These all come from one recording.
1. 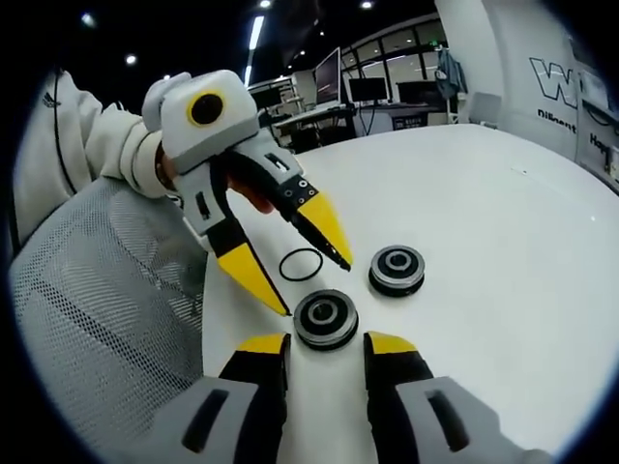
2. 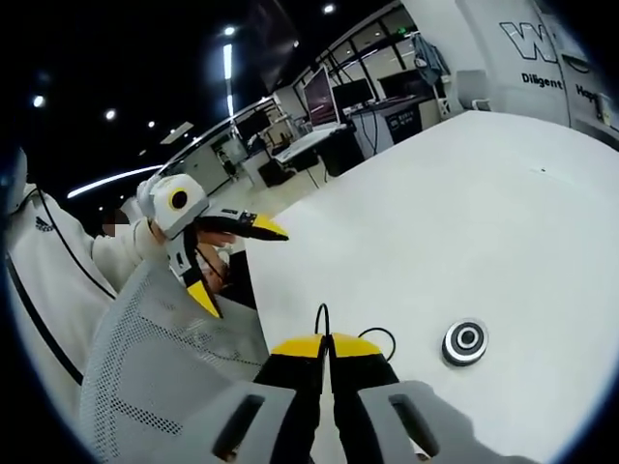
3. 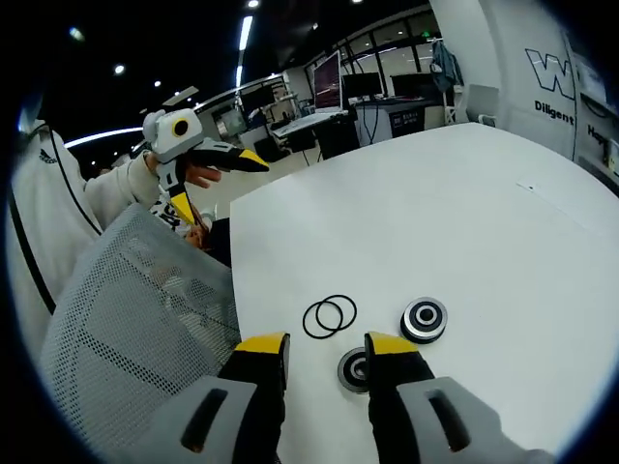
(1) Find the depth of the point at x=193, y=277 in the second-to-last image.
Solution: Approximately 19cm
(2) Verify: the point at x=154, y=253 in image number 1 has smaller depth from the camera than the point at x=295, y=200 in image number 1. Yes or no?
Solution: No
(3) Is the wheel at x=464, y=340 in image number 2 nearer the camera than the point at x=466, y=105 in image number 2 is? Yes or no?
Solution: Yes
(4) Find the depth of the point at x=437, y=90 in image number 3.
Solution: Approximately 159cm
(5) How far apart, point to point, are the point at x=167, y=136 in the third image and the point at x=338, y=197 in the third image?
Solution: Approximately 31cm
